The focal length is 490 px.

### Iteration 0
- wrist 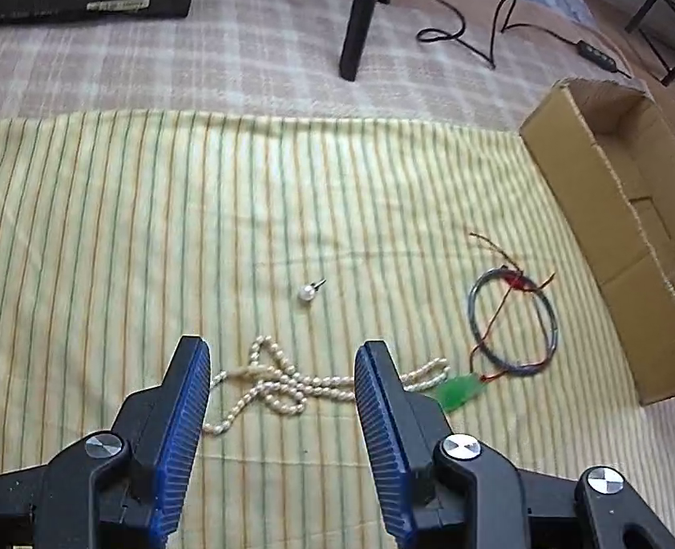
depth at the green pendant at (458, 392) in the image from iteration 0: 264 mm.

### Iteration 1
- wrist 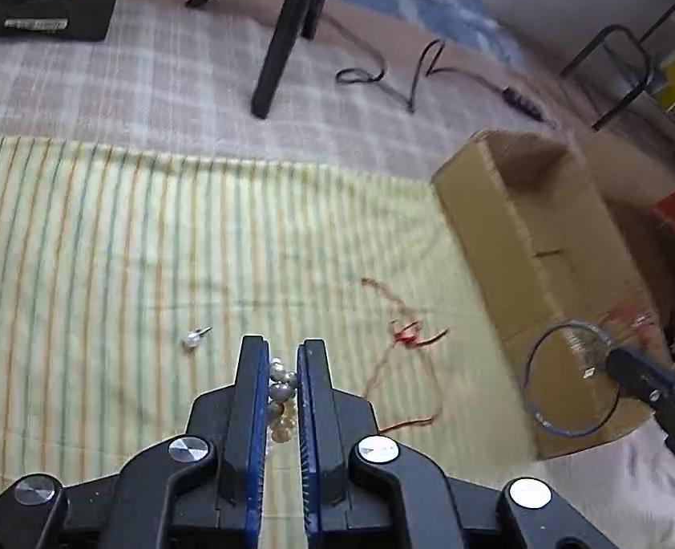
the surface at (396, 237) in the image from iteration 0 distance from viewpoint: 297 mm.
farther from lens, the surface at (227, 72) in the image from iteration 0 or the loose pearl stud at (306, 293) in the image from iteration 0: The surface at (227, 72) in the image from iteration 0.

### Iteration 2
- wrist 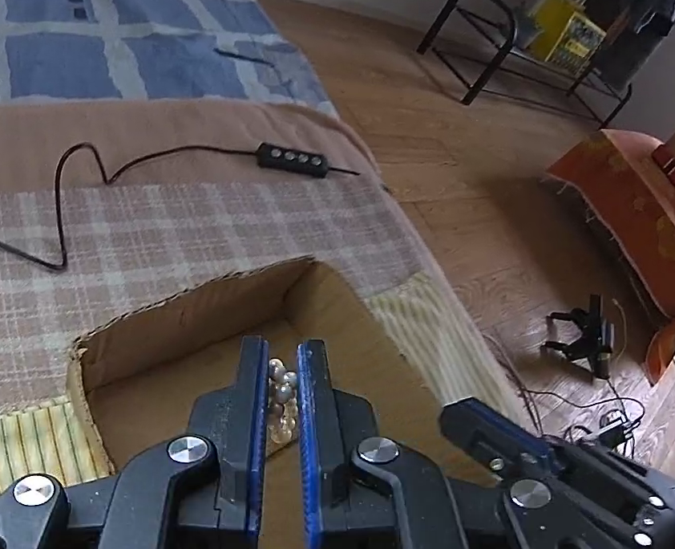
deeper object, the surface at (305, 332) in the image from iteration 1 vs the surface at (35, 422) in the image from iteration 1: The surface at (305, 332) in the image from iteration 1.
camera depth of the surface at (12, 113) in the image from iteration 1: 244 mm.
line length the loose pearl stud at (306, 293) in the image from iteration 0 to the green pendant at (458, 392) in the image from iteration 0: 101 mm.
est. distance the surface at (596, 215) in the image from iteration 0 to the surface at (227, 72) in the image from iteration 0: 285 mm.
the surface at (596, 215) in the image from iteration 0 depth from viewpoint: 331 mm.
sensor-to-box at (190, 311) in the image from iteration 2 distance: 261 mm.
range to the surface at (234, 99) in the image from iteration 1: 349 mm.
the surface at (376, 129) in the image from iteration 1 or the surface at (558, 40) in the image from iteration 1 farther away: The surface at (558, 40) in the image from iteration 1.
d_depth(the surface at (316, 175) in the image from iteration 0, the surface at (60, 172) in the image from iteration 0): 59 mm.
